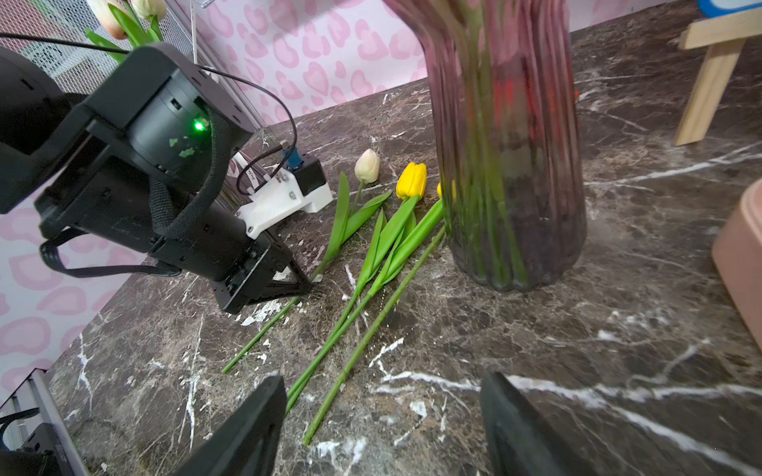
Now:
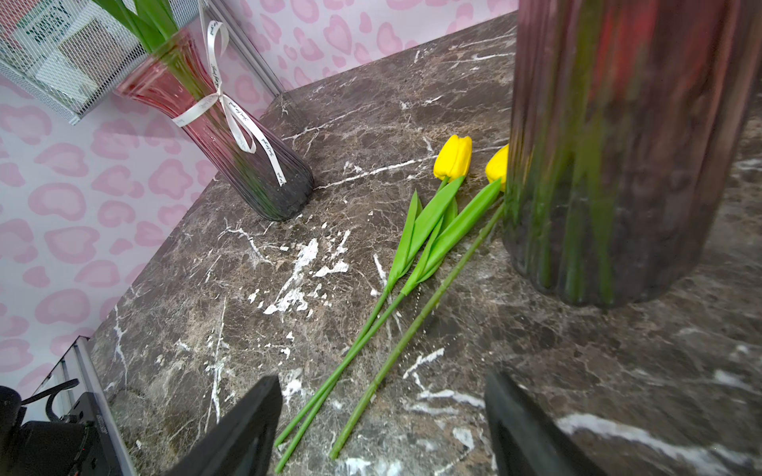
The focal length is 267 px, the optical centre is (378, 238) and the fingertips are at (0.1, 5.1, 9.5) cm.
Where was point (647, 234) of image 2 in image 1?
[544, 234]
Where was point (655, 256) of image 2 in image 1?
[552, 250]
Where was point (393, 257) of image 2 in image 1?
[362, 266]
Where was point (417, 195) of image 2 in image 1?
[383, 213]
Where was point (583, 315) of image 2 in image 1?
[510, 300]
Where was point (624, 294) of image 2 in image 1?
[535, 279]
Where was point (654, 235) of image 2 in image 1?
[549, 235]
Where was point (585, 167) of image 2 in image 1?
[492, 188]
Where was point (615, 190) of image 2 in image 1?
[515, 205]
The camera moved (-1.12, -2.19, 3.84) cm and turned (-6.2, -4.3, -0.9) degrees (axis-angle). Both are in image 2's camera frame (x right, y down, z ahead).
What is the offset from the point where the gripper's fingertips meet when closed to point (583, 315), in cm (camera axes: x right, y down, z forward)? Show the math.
Same point in image 1: (510, 300)
Lens distortion: small
With the camera's turn undone = (510, 300) rotated by (6.2, 4.3, 0.9) degrees = (532, 274)
Disparity in x = 532 − 583 = -51 px
Pixels from centre = 532 − 378 = 154 px
Depth = (focal length × move right − pixels from centre × move ahead) ÷ disparity = (267 × (-1.12) − 154 × 3.84) ÷ (-51) = (-299.04 − 591.36) ÷ (-51) = -890.4 ÷ (-51) = 17.5 cm
Right of the camera ≈ 13.5 cm
Down from the camera ≈ 4.7 cm
From the fingertips = (right, down, depth) − fingertips = (13.5, 4.7, 17.5) − (0.1, 5.1, 9.5) = (13.4, -0.4, 8.0) cm
Between the fingers? no
